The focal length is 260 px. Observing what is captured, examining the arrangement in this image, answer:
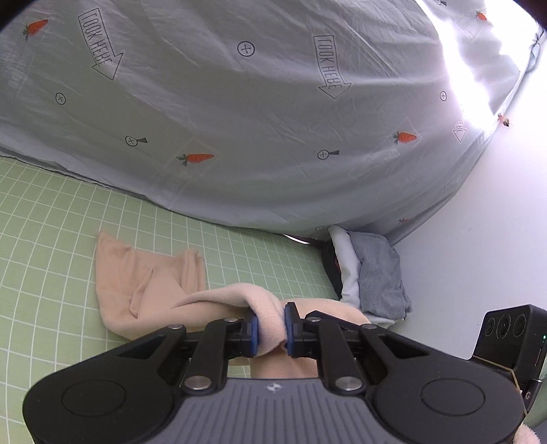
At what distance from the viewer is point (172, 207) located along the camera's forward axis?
1.800 feet

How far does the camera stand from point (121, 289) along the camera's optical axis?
0.338m

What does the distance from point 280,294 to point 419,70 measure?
0.623 meters

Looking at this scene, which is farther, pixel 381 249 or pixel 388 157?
pixel 381 249

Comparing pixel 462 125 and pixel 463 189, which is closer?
pixel 462 125

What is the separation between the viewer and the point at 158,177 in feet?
1.635

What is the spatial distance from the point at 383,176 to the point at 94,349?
28.17 inches

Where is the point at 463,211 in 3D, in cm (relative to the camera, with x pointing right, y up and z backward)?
(66.7, 12.9, -70.2)

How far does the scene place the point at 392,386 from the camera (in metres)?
0.054

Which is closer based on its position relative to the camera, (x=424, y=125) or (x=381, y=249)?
(x=424, y=125)

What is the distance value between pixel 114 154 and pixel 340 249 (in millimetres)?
644

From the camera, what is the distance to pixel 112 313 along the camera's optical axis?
30.2 centimetres

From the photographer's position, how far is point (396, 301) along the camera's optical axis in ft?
2.199

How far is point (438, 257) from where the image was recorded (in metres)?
0.760

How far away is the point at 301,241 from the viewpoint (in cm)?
83.4

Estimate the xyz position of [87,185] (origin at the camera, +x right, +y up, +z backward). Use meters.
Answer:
(-0.397, 0.134, -0.426)

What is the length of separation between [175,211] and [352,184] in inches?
17.26

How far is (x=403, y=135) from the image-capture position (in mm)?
519

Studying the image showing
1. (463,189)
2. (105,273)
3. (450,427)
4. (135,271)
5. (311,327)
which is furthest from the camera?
(463,189)

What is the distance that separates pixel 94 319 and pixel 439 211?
1.019 meters

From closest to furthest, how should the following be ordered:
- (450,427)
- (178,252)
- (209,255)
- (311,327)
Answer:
(450,427) < (311,327) < (178,252) < (209,255)

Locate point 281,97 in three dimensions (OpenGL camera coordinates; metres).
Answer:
(0.015, 0.272, -0.402)

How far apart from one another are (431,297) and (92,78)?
1.092 meters
